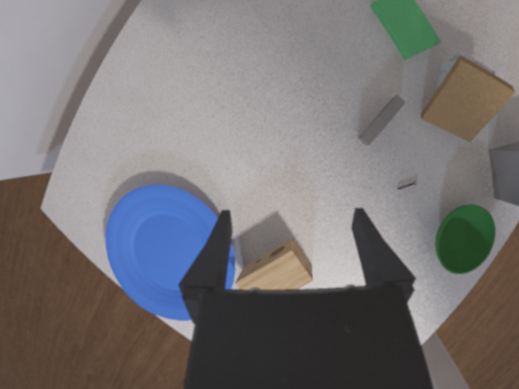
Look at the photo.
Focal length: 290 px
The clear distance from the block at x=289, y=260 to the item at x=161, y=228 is 0.6 cm.
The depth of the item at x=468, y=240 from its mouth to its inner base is 2.9 cm.
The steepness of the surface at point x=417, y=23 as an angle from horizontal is 0 degrees.
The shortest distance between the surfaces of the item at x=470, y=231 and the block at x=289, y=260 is 14.2 cm.
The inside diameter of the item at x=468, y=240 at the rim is 7.9 cm.
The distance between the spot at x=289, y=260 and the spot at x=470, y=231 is 23.0 cm.
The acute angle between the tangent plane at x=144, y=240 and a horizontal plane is 0 degrees.
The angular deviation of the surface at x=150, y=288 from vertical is 67 degrees.
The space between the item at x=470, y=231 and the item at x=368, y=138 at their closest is 11.9 cm.
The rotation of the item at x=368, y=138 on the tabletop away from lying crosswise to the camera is 49 degrees.
